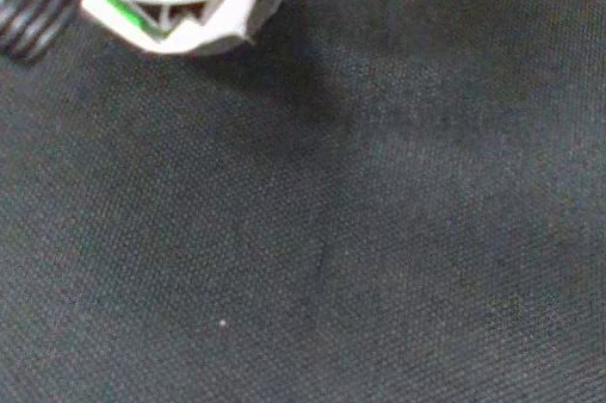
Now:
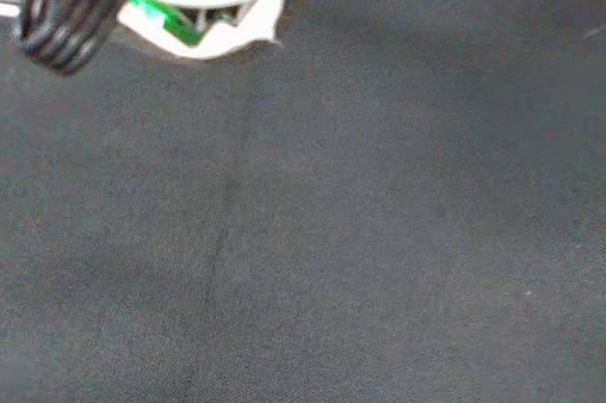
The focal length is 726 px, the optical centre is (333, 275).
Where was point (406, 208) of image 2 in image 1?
out of view
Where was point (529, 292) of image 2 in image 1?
out of view
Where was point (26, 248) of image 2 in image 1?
out of view
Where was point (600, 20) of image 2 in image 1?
out of view
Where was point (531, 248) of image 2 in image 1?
out of view
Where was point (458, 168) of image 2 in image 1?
out of view
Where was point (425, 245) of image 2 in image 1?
out of view
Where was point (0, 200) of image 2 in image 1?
out of view
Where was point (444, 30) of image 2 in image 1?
out of view
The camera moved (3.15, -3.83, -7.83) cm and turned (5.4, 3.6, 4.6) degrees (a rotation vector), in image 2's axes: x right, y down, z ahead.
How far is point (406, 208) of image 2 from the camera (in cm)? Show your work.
Match in image 1: out of view, so can't triangulate
Estimated depth ≈ 22.7 cm
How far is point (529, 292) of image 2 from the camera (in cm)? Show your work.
Match in image 1: out of view, so can't triangulate
Estimated depth ≈ 21.6 cm
